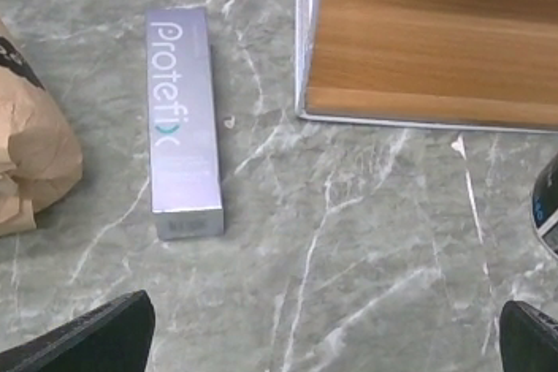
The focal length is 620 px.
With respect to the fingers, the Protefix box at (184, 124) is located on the left.
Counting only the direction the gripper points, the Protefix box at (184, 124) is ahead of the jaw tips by 23.6 centimeters.
